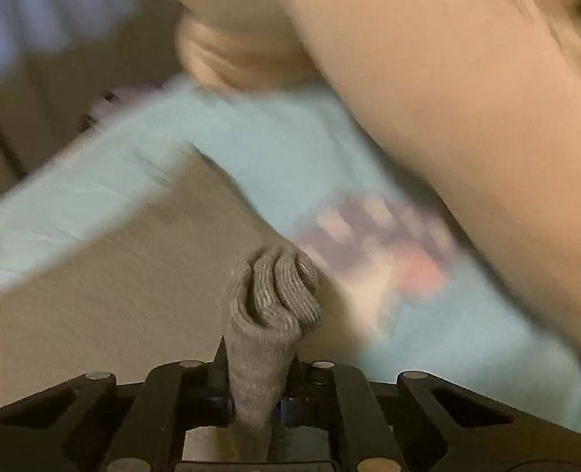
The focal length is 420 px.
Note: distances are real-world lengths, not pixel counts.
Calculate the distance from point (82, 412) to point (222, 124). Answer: 12.4 inches.
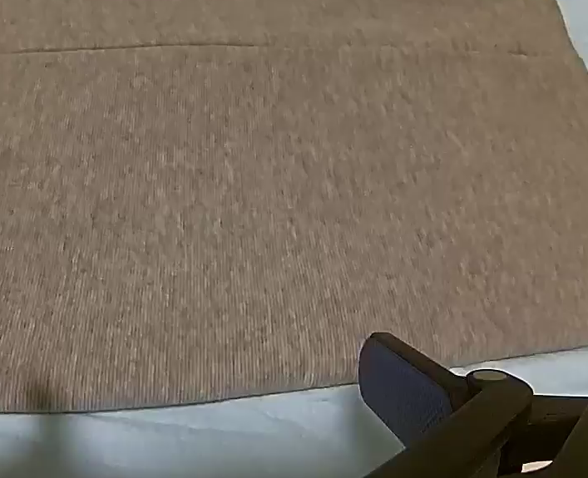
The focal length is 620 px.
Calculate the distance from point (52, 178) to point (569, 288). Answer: 8.2 inches.
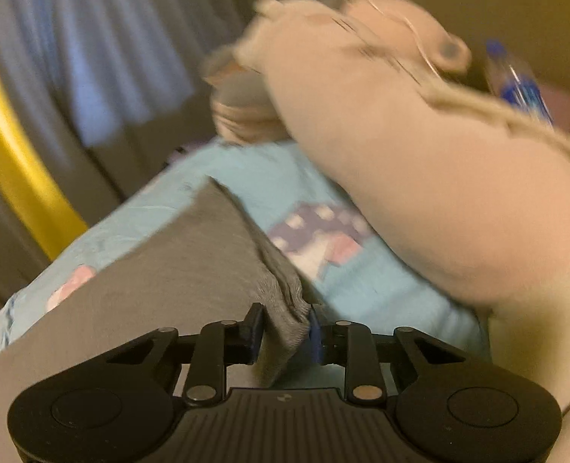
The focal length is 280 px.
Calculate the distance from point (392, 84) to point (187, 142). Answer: 42.6 inches.
